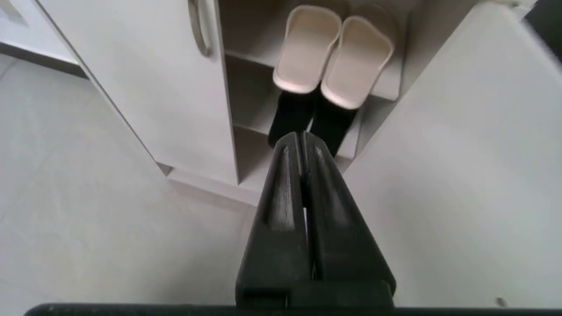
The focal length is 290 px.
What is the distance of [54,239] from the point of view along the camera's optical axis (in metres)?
0.840

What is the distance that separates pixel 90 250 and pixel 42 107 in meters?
0.575

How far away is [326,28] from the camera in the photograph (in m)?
0.435

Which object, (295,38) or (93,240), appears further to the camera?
(93,240)

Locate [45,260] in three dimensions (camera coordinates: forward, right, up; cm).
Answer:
(83.0, -68.1, -30.4)

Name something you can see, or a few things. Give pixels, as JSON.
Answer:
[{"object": "black slippers", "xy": [285, 118]}, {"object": "open cabinet", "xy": [123, 79]}]

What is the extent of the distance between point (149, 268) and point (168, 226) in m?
0.124

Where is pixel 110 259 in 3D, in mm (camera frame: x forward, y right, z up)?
(836, -495, -303)

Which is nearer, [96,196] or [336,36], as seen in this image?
[336,36]

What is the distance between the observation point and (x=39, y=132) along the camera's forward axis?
1.008m

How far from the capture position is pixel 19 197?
2.939ft

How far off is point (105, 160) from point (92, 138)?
109 millimetres

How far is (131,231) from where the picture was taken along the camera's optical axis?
2.815ft

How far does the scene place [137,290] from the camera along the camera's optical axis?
2.661ft

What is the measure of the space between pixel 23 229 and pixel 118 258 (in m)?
0.301

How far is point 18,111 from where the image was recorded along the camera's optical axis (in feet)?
3.374

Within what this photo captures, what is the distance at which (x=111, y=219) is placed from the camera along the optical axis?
870mm
